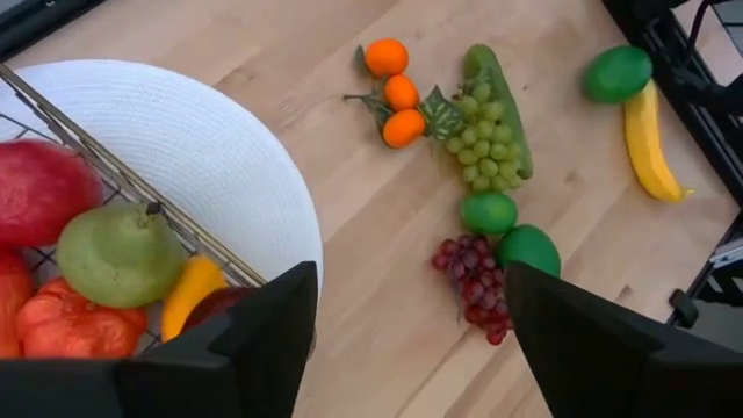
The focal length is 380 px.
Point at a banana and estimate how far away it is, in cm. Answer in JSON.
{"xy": [654, 173], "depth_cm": 49.4}
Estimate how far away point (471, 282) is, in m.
0.391
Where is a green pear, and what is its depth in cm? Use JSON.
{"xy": [120, 250], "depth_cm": 24.4}
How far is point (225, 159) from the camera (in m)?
0.360
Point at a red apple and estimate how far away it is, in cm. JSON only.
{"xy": [50, 181], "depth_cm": 26.1}
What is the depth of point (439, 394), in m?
0.418
